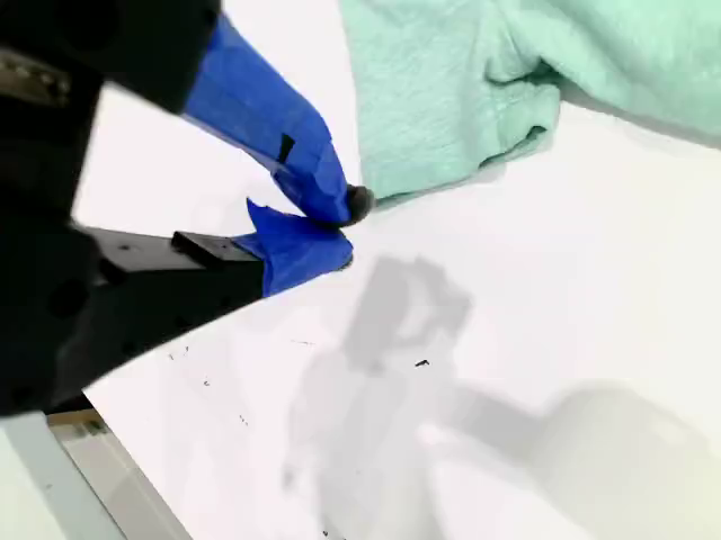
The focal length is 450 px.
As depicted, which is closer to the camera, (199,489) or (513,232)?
(513,232)

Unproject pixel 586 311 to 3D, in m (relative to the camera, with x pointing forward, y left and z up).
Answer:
(0.124, -0.062, -0.010)

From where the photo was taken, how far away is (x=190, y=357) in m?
0.232

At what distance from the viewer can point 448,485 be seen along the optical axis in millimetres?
143

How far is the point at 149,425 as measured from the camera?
0.252 m

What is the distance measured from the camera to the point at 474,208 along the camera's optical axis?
0.475 ft

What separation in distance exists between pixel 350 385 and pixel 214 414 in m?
0.087

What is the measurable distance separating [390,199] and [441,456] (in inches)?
3.60

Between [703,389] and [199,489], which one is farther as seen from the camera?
[199,489]

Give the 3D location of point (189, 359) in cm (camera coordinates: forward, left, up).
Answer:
(23.3, 9.1, -4.4)

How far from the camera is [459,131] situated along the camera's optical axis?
149 mm

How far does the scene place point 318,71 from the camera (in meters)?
0.193

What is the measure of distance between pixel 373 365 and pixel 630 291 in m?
0.087

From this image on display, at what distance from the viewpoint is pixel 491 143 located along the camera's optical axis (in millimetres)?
141

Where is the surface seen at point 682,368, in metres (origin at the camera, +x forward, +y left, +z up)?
(0.110, -0.080, -0.023)

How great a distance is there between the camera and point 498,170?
0.463ft

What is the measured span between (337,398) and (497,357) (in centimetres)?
6.7

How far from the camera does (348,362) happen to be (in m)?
0.171

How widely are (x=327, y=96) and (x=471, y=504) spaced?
164mm

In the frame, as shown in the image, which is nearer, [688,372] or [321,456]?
[688,372]

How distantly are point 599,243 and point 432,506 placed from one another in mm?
99
